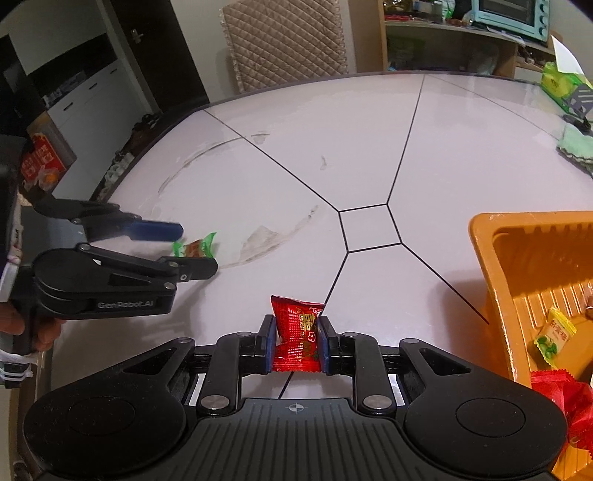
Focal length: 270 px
From where the picture was taken, the orange basket at [492, 280] is about 0.111 meters away.
The z-distance from the camera to the red snack packet at [296, 333] is 0.137 meters.
Relative to the camera, pixel [464, 115] sits at a depth of 0.309 meters.
As the crow flies, pixel [464, 115] to the red snack packet at [296, 333] is 0.384 meters.
Pixel [323, 206] sits 0.251 meters from the camera.
The distance from the camera to pixel [143, 305] comes out to 0.143 meters.
